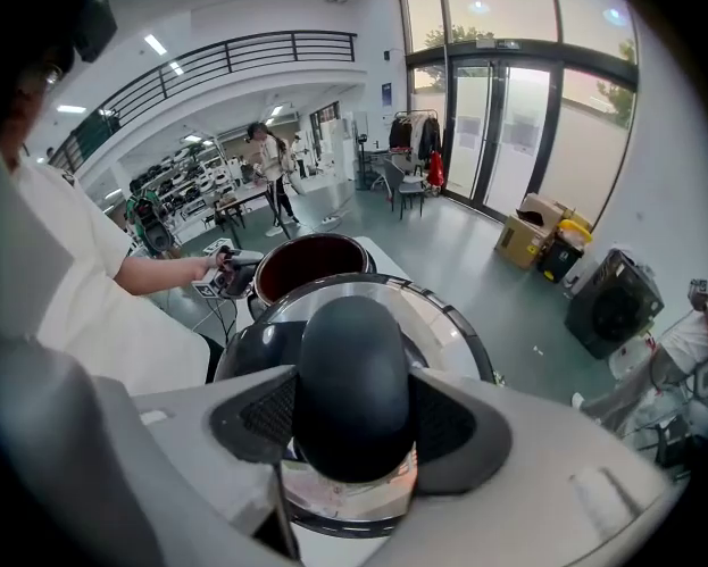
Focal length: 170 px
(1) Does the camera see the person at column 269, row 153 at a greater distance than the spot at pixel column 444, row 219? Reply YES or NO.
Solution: NO.
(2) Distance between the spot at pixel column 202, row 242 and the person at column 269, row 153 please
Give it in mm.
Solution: approx 2489 mm
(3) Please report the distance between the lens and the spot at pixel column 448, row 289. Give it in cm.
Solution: 154.8 cm from the camera.
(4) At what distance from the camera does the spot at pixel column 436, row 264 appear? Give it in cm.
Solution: Close to 178.6 cm.
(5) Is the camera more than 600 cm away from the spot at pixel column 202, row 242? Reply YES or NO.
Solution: NO.
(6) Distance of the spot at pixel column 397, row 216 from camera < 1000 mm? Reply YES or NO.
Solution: NO.
